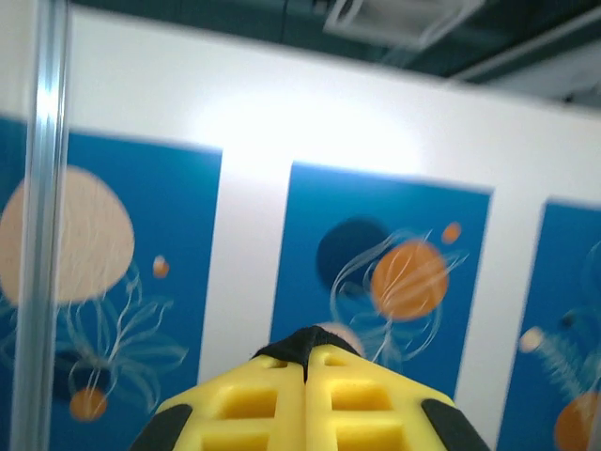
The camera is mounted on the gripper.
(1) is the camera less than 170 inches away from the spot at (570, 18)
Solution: yes
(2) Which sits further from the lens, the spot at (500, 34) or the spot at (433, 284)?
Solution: the spot at (500, 34)
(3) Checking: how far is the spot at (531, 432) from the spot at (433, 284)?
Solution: 17.6 inches
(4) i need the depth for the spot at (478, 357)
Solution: 30.8 inches
